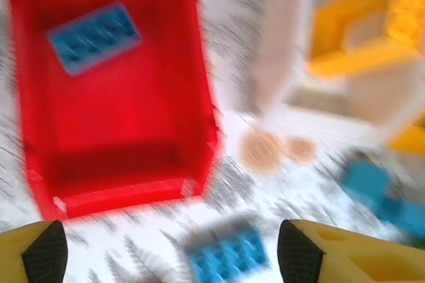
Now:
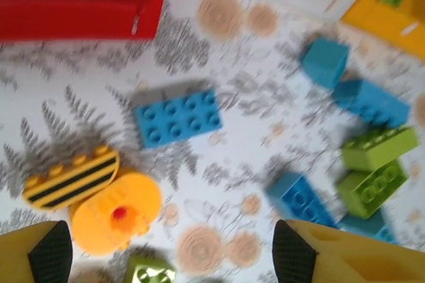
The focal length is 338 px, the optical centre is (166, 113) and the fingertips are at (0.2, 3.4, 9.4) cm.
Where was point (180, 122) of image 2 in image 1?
[228, 263]
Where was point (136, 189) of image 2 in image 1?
out of view
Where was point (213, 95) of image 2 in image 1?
[258, 232]
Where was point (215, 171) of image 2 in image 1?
out of view
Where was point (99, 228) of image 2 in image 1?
out of view
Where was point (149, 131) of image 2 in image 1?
[201, 275]
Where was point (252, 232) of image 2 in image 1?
out of view
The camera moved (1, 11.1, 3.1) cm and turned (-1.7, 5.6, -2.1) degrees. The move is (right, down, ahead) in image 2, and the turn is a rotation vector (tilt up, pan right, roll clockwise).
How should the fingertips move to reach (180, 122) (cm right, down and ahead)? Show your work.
Match in image 1: (228, 263)
Lens distortion: small
With the camera's turn undone = (228, 263) rotated by (1.7, -5.6, 2.1) degrees = (189, 251)
Parallax in y = 251 − 122 = 129 px
Pixels from centre = 251 − 113 = 138 px
Depth = (focal length × move down − pixels from centre × move ahead) ÷ parallax = (338 × 11.1 − 138 × 3.1) ÷ 129 = (3751.8 − 427.8) ÷ 129 = 3324 ÷ 129 = 25.8 cm
Right of the camera = (x − centre x) × depth ÷ focal length = (180 − 166) × 25.8 ÷ 338 = 1.1 cm
Down from the camera = (y − centre y) × depth ÷ focal length = (122 − 113) × 25.8 ÷ 338 = 0.7 cm
Offset = (right, down, depth) − fingertips = (1.1, 0.7, 25.8) − (0.2, 3.4, 9.4) = (0.9, -2.7, 16.4) cm
If I closed now, would that point be between the fingertips? no
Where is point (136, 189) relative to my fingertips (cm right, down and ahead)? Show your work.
Match in image 1: out of view, so can't triangulate
Estimated depth ≈ 22.4 cm
Right of the camera = (x − centre x) × depth ÷ focal length = (136 − 166) × 22.4 ÷ 338 = -2.0 cm
Down from the camera = (y − centre y) × depth ÷ focal length = (189 − 113) × 22.4 ÷ 338 = 5.0 cm
Offset = (right, down, depth) − fingertips = (-2.0, 5.0, 22.4) − (0.2, 3.4, 9.4) = (-2.2, 1.6, 13.0) cm
If I closed now, would that point be between the fingertips? no
